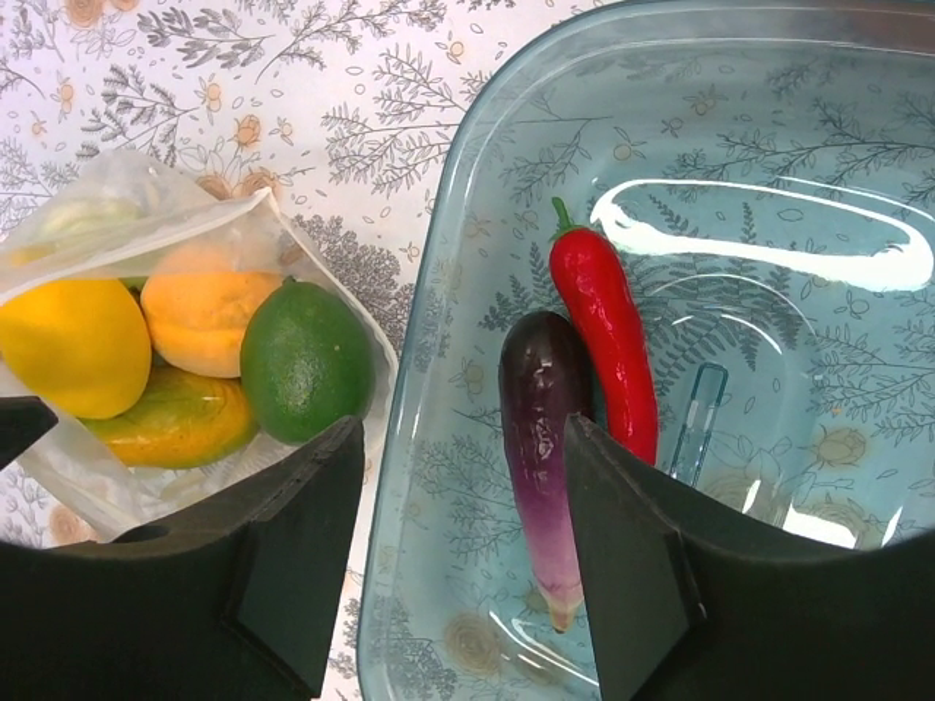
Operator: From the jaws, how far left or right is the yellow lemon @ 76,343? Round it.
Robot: 19 cm left
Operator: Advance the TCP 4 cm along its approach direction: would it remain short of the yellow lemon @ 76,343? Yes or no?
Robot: yes
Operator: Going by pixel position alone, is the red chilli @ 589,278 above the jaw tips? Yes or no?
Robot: yes
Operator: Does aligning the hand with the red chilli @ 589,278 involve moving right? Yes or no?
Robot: yes
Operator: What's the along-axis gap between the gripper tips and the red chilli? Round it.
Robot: 12 cm
